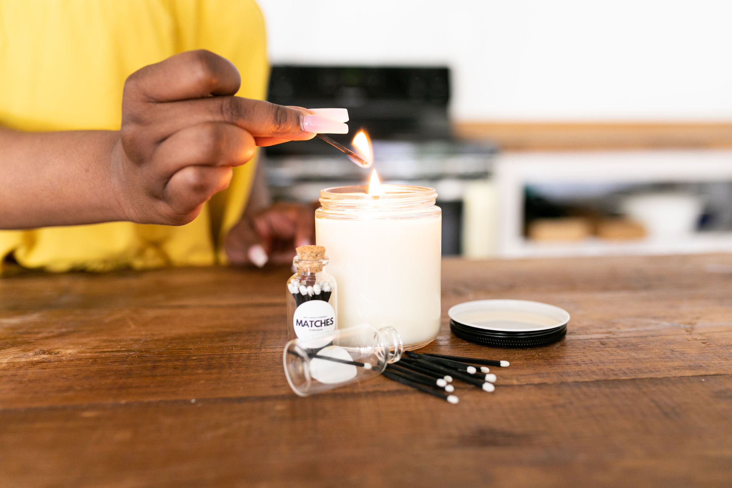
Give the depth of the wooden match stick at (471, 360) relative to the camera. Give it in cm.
41.2 cm
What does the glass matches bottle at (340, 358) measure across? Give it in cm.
3.0 cm
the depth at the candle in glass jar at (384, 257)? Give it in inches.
16.6 in
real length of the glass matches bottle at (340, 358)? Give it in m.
0.069 m
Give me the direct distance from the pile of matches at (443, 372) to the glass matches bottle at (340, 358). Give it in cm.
5.9 cm
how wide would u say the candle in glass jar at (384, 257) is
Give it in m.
0.070 m
